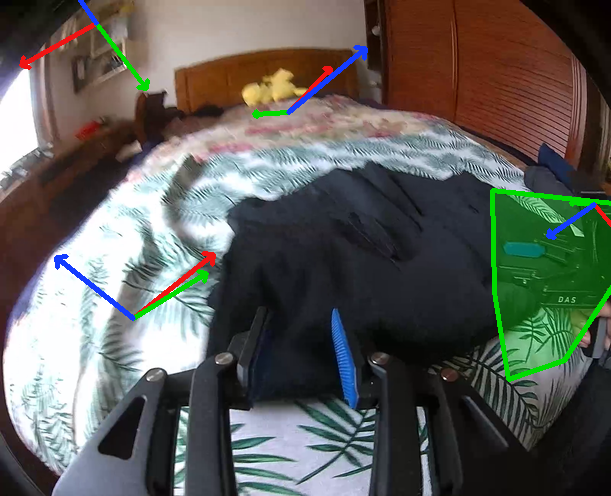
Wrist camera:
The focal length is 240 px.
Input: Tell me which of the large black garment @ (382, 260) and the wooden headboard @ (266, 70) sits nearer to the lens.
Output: The large black garment
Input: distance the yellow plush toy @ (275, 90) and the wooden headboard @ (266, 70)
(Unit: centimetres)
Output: 27.5 cm
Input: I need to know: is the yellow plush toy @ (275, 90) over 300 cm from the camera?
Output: No
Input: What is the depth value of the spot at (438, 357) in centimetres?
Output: 13.4 cm
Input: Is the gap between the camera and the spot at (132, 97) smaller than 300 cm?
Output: Yes
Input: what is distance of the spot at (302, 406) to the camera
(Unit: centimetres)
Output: 12.9 cm
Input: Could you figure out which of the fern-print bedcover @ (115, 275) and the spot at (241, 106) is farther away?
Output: The spot at (241, 106)
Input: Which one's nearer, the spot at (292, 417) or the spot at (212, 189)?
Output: The spot at (292, 417)
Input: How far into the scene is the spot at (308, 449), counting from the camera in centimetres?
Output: 10.5 cm
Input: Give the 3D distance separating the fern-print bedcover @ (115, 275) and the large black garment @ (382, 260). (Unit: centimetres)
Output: 30.5 cm
